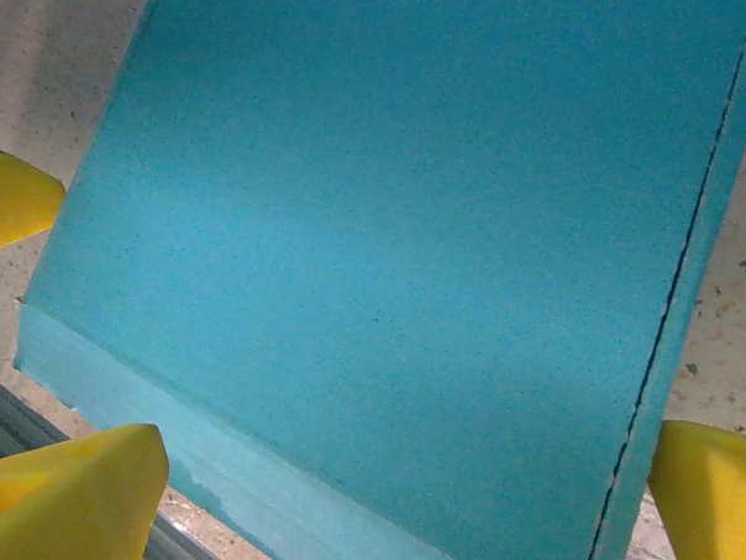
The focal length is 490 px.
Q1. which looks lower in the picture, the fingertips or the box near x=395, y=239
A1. the fingertips

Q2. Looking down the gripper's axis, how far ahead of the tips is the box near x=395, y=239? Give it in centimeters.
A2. 3.3cm

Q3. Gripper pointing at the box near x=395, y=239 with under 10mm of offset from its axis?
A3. no

